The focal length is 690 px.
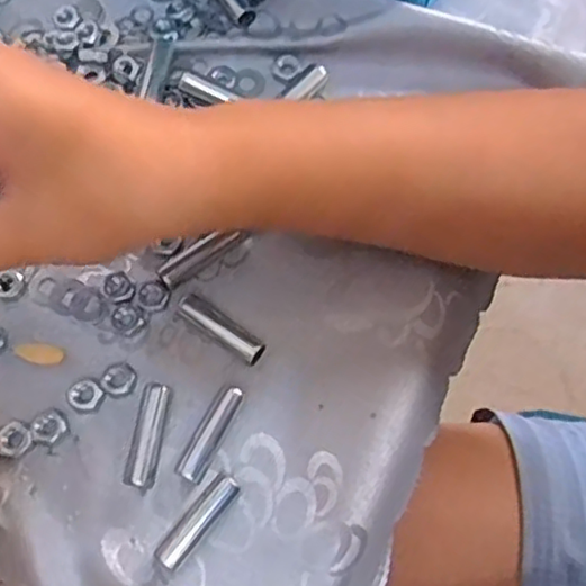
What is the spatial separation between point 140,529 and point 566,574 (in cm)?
21.6

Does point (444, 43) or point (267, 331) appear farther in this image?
point (444, 43)

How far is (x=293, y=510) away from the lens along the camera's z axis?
26.6 centimetres

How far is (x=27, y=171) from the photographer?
0.686 feet

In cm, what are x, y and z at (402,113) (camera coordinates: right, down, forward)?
(4.1, -6.8, 26.4)

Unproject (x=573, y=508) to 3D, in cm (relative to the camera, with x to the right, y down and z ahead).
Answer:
(14.5, 11.2, 35.8)

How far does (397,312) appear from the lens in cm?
29.6

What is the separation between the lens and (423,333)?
29.5 centimetres

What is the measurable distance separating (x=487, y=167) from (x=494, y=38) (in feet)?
0.332

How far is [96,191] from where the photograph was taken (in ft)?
0.710

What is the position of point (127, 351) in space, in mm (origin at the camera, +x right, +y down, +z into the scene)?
(-69, 24, 290)

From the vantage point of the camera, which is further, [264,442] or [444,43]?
[444,43]

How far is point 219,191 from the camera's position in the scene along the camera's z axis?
23.5 centimetres

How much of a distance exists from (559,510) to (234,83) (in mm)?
270

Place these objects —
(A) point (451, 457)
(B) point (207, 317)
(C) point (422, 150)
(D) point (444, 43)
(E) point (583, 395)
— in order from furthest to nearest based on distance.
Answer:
(E) point (583, 395)
(A) point (451, 457)
(D) point (444, 43)
(B) point (207, 317)
(C) point (422, 150)

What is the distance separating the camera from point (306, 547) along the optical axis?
0.261m

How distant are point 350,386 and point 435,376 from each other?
0.133 ft

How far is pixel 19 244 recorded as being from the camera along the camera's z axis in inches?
8.70

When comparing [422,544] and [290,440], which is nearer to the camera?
[290,440]

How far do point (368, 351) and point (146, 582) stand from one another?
0.124 metres

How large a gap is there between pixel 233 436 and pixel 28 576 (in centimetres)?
9.1

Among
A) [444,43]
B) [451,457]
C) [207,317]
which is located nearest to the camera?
[207,317]

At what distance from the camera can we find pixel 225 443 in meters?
0.275
